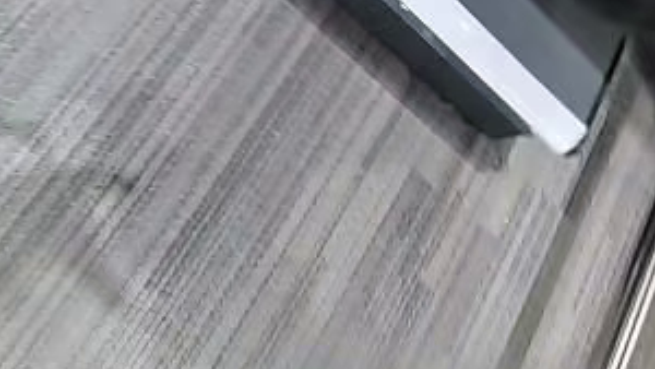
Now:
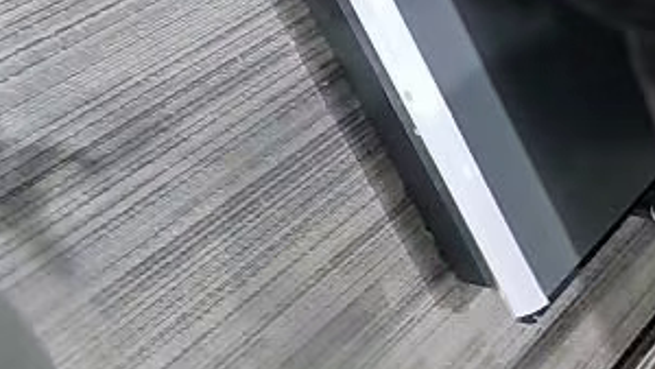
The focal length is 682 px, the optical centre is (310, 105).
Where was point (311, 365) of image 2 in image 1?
[377, 270]
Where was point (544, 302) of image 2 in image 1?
[583, 130]
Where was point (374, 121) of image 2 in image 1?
[360, 17]
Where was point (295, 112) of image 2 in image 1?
[274, 32]
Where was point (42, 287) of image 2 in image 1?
[91, 291]
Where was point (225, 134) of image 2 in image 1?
[214, 80]
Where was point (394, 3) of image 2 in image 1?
out of view
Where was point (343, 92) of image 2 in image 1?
out of view
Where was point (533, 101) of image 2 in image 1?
out of view
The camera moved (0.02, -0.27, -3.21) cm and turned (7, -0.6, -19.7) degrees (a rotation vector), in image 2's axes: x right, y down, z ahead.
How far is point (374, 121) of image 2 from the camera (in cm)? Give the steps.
In image 1: (360, 17)
Lens distortion: small
Corrected for the turn = (360, 17) rotated by (-7, 0.6, 19.7) degrees = (379, 122)
Parallax in x = 379 - 374 = 5 px, too small to triangulate
Depth ~ 66.5 cm
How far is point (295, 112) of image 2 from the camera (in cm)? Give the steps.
In image 1: (274, 32)
Lens distortion: small
Corrected for the turn = (274, 32) rotated by (-7, 0.6, 19.7) degrees = (294, 107)
Parallax in y = 107 - 112 = -5 px, too small to triangulate
Depth ~ 65.3 cm
